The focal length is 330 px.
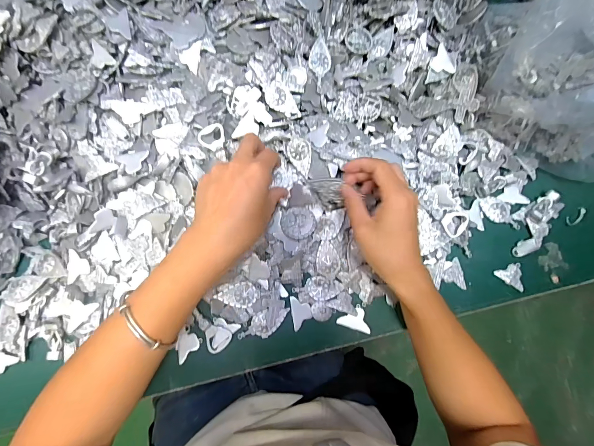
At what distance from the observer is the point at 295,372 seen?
0.449m

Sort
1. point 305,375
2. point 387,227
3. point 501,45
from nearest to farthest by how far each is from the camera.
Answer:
point 387,227 < point 501,45 < point 305,375

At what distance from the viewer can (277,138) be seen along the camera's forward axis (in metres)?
0.357

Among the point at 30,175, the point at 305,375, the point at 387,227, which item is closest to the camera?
the point at 387,227

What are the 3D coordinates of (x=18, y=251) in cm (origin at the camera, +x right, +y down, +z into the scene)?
(-30.9, 3.2, 36.5)

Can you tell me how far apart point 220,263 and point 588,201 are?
1.509ft

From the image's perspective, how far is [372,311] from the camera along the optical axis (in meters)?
0.366

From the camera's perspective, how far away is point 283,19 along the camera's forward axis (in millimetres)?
373

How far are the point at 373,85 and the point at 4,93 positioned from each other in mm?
411

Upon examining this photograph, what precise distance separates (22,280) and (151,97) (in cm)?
24.3

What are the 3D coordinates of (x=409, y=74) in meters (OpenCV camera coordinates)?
(0.131, -0.174, 0.386)

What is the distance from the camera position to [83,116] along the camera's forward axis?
344 mm

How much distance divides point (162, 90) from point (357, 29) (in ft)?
0.779

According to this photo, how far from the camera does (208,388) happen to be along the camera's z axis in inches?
16.91

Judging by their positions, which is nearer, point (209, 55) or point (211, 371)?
point (211, 371)

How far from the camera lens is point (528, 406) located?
1.080 metres

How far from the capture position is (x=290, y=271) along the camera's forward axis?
36.0cm

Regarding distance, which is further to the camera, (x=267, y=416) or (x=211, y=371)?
(x=267, y=416)

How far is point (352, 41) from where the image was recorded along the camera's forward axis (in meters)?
0.387

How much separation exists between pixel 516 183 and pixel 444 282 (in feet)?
0.494

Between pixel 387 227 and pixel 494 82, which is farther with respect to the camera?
pixel 494 82

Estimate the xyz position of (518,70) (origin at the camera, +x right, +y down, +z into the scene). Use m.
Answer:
(0.254, -0.175, 0.377)

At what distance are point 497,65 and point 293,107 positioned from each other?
0.242 metres
